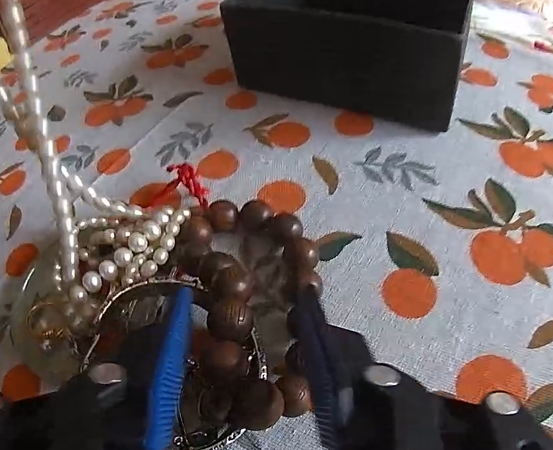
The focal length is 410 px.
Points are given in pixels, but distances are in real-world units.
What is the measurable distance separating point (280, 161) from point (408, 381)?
13.7cm

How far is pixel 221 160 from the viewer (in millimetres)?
201

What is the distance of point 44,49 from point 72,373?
349 millimetres

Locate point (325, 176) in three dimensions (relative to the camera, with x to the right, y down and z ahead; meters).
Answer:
(0.023, -0.022, 0.187)

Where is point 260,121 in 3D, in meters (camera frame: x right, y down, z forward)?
(-0.008, -0.056, 0.216)

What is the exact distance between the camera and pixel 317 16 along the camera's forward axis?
0.174 meters

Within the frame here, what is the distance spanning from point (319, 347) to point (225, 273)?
1.89 inches

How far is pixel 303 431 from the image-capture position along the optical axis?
120 millimetres

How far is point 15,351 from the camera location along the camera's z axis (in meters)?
0.143

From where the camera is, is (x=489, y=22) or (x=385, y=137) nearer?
(x=385, y=137)

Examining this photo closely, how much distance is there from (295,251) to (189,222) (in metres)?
0.042

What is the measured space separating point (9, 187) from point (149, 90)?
112 millimetres

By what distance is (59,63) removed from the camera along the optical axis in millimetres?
309

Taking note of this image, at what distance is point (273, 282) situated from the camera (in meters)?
0.156

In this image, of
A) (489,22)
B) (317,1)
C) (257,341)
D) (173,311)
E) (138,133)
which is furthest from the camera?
(489,22)

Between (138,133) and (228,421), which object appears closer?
(228,421)

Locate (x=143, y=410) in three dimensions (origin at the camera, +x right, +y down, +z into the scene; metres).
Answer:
(-0.025, 0.036, 0.070)

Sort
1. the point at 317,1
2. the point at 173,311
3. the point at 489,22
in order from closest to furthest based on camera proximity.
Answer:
the point at 173,311 → the point at 317,1 → the point at 489,22

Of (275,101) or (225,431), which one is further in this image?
(275,101)

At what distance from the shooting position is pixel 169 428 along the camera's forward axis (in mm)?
72

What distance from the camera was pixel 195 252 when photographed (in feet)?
0.481

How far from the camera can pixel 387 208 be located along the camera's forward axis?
0.171 m

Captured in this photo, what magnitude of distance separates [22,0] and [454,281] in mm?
1002
